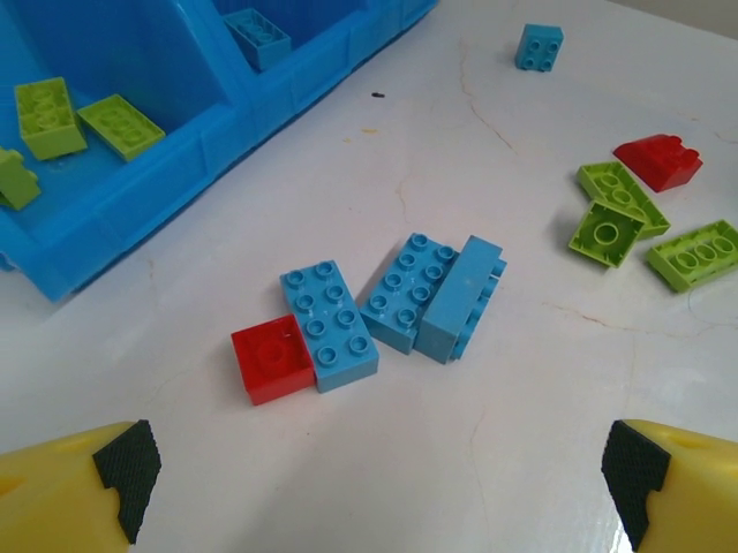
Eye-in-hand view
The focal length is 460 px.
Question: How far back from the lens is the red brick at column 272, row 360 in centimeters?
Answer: 21.0

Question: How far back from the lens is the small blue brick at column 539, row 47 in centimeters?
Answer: 39.5

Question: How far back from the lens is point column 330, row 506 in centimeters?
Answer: 19.4

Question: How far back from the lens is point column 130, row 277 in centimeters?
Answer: 25.9

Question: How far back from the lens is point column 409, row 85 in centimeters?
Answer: 38.8

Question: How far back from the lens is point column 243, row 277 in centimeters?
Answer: 26.3

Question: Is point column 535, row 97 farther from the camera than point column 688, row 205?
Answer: yep

